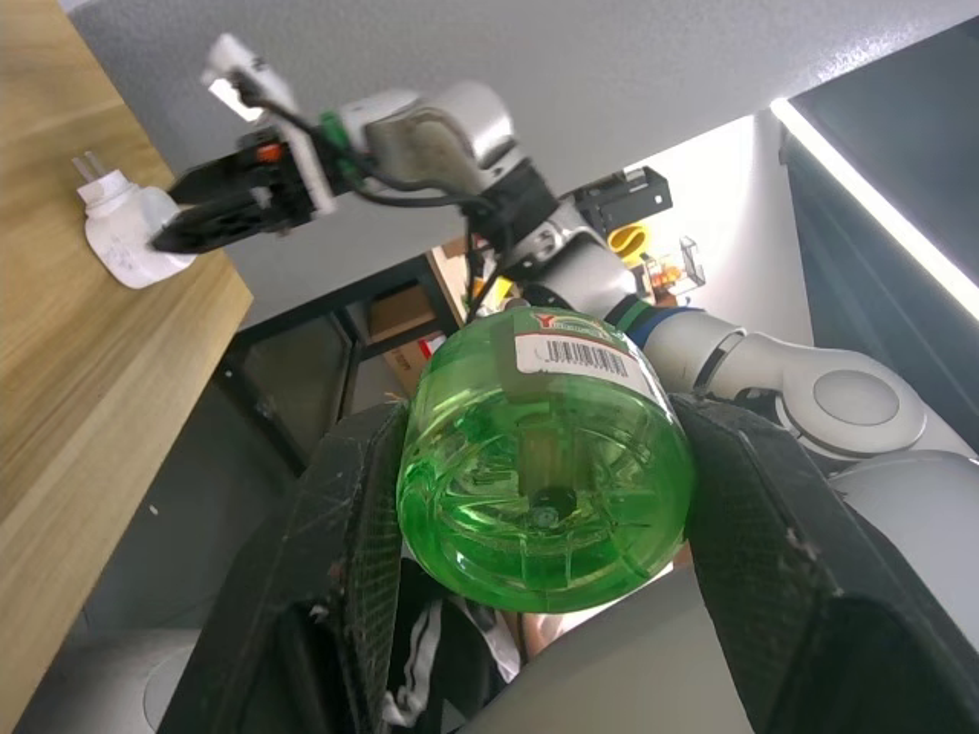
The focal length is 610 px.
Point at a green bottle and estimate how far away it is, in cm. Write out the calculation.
Location: (545, 482)
Edges: (521, 610), (577, 314)
Span in the image = √((577 − 521)² + (610 − 314)²) = 301 px
Real span ≈ 4.6 cm
Distance = focal length × real span / span in the image = 610 × 4.6 / 301 = 9.3 cm
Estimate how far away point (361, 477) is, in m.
0.073
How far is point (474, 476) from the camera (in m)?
0.085
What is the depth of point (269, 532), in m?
0.065
